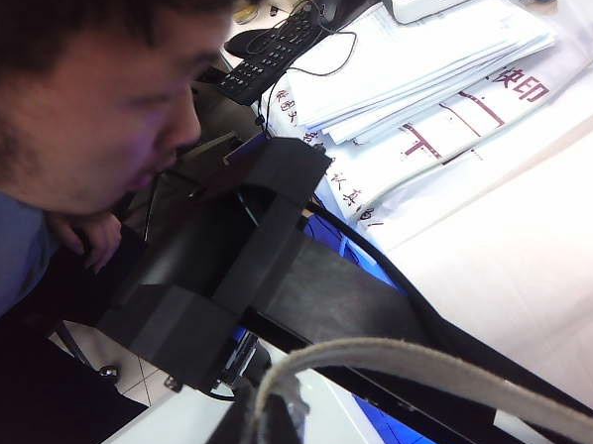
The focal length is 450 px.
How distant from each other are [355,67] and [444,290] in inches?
14.03

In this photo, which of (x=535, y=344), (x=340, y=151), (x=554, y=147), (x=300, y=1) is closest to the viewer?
(x=535, y=344)

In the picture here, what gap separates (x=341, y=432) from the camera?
1.575 ft

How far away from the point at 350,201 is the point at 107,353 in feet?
4.431

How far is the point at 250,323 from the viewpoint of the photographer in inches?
6.22

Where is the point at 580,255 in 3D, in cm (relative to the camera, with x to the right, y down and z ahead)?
(30.8, 3.6, 48.9)

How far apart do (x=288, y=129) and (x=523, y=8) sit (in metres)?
0.382

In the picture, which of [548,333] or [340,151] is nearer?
[548,333]

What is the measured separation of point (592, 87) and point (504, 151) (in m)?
0.134

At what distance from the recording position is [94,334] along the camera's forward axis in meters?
1.703

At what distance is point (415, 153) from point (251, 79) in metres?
0.384

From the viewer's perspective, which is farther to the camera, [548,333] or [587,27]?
[587,27]

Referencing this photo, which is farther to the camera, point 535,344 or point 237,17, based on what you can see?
point 237,17

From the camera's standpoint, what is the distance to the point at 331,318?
14.9 centimetres

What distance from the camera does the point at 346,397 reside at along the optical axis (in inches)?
19.61

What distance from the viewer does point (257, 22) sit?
99.9 centimetres

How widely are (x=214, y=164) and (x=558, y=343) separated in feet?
5.352

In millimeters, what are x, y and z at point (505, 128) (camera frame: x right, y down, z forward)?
(270, -121, 582)

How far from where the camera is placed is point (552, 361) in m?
0.445

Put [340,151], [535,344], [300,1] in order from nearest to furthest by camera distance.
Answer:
[535,344]
[340,151]
[300,1]

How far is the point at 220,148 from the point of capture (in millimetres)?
1948

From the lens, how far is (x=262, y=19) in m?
1.000

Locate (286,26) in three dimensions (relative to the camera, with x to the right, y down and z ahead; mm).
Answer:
(-21, -390, 896)
